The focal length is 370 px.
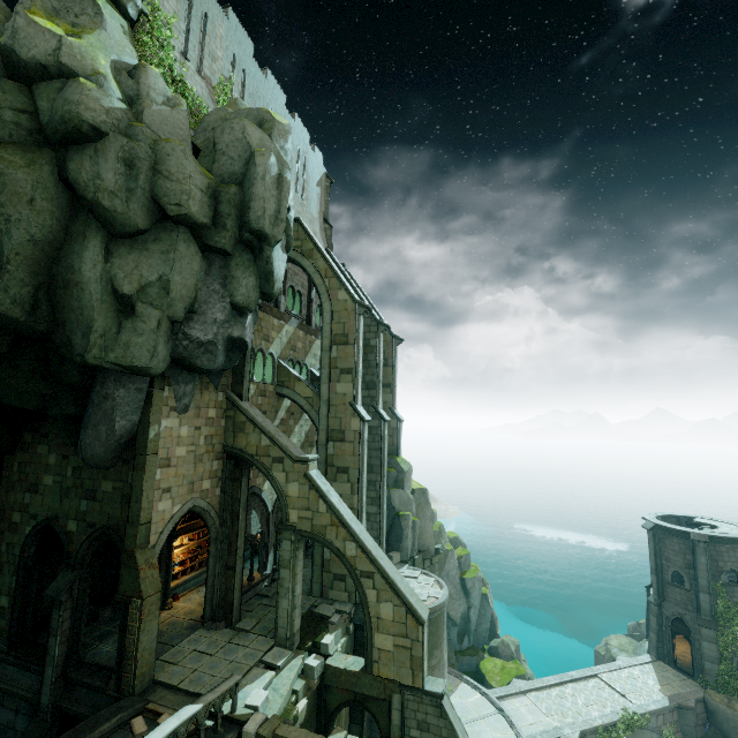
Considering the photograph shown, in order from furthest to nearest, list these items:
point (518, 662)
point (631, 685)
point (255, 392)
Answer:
point (518, 662) → point (631, 685) → point (255, 392)

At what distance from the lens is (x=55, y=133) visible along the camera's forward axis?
11.6 metres

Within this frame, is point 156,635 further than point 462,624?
No

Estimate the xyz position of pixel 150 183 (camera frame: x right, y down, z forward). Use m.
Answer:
(-7.53, -6.38, 12.71)

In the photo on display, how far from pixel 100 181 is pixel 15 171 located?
2.26 meters

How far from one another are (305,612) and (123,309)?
15.6 meters

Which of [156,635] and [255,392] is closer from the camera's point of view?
[156,635]

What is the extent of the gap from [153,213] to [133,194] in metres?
0.92

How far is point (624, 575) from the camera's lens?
75.8 m

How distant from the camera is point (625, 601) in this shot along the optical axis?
67062 mm

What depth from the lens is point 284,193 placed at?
15602mm

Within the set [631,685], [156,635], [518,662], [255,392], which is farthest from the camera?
[518,662]

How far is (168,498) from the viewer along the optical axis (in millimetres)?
14336

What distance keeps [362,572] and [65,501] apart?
12.1 m

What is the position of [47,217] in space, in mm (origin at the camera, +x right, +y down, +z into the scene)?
(-10165, -4800, 11680)

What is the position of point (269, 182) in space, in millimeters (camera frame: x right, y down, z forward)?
(-4055, -7570, 15000)

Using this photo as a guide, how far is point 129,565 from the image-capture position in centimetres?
1292

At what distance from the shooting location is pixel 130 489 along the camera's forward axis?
13.5 meters

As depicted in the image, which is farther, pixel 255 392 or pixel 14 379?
pixel 255 392

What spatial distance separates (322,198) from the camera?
104ft

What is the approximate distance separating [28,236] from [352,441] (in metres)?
15.1

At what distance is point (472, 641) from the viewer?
28.9 metres

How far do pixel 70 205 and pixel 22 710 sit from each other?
60.6 ft
